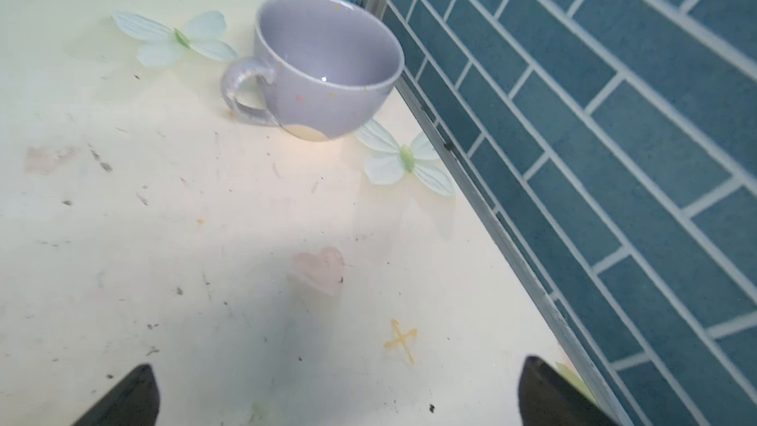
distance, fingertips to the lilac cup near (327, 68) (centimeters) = 29.9
